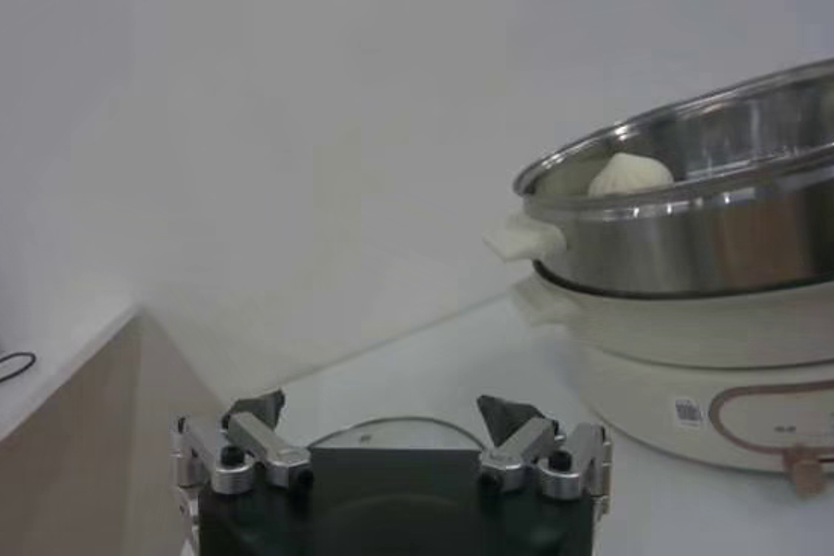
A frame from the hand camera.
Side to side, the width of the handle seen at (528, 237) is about 5.0cm.
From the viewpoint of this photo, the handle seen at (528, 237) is 38.6cm away.
